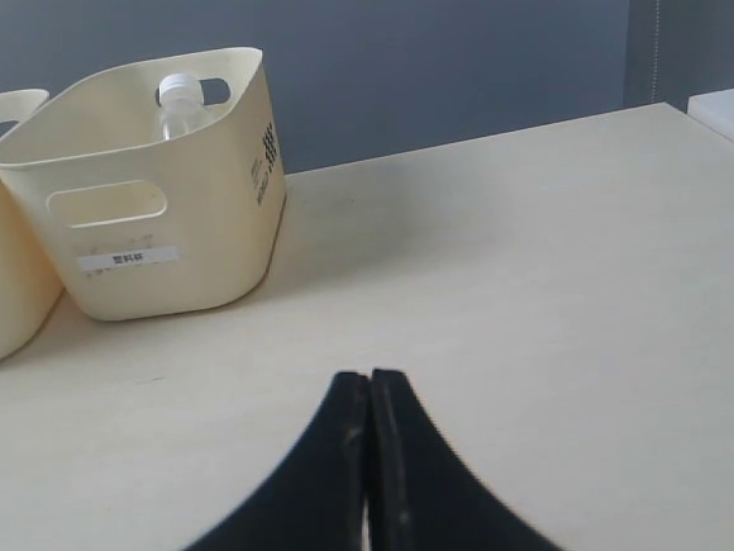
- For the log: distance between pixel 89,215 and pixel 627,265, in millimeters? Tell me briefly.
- Between pixel 89,215 and pixel 627,265, the distance is 381 mm.
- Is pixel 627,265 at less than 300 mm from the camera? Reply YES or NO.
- NO
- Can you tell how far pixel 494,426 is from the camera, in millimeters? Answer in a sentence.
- The distance from the camera to pixel 494,426 comes out to 352 mm.
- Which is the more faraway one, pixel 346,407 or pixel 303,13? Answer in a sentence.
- Seen from the camera, of pixel 346,407 and pixel 303,13 the further one is pixel 303,13.
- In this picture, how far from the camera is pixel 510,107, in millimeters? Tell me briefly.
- Pixel 510,107 appears at a camera distance of 982 mm.
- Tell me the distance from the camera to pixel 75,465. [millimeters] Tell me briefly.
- Measured from the camera, pixel 75,465 is 383 mm away.
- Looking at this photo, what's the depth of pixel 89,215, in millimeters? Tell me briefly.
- Measured from the camera, pixel 89,215 is 434 mm away.
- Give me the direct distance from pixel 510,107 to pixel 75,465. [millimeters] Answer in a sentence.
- The direct distance between pixel 510,107 and pixel 75,465 works out to 816 mm.
